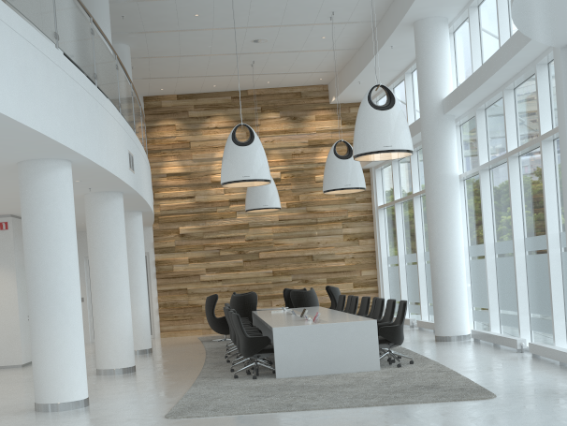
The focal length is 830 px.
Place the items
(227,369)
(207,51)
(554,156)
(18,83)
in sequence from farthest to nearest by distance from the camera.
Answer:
(207,51) → (227,369) → (554,156) → (18,83)

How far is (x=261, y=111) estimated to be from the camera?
76.6ft

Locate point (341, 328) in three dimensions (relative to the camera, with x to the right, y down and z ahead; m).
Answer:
(0.84, 1.64, 11.78)

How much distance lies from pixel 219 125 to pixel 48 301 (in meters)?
13.7

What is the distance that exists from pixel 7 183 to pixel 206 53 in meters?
8.35

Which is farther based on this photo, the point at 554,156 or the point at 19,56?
the point at 554,156

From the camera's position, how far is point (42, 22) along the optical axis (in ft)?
30.0

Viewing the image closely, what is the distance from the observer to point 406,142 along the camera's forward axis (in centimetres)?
1193

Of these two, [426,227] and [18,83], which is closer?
[18,83]

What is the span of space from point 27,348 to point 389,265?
1016 centimetres

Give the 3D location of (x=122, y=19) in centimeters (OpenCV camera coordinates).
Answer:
(-316, -377, 1656)

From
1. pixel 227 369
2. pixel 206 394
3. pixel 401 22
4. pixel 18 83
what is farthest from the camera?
pixel 401 22

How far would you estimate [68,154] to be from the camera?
999cm

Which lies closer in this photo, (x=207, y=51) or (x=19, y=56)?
(x=19, y=56)

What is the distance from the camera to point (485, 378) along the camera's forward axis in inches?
405

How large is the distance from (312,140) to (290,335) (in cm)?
1225

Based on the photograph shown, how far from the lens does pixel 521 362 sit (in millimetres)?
11661

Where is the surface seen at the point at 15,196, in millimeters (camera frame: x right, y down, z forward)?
(-4447, -276, 13749)

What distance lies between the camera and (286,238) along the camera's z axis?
23.1m

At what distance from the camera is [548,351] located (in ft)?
37.5

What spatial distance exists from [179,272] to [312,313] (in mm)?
8343

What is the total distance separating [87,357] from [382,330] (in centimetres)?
833

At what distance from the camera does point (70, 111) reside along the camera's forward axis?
978 cm
